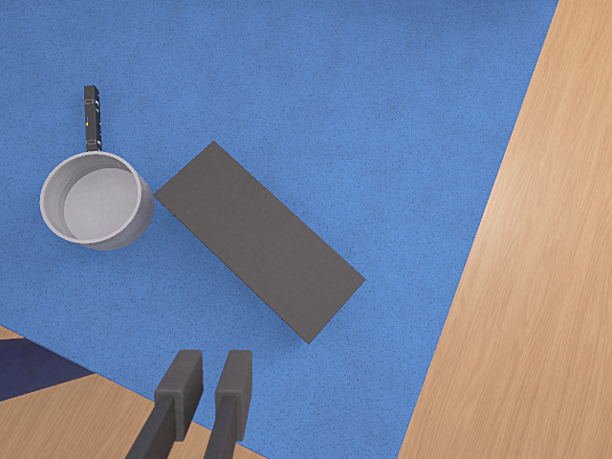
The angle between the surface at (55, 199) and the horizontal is 89°.
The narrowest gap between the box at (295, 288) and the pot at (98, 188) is 0.016 m.
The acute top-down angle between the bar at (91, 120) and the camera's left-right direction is 80°.
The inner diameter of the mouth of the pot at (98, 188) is 0.103 m.
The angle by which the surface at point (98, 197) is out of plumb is 90°.
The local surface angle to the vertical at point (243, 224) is 90°.
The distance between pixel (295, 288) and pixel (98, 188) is 0.281 m.
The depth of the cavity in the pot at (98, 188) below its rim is 0.040 m.
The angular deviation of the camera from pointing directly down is 14°.
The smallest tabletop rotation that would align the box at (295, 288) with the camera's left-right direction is 43°.
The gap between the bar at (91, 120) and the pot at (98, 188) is 0.007 m.
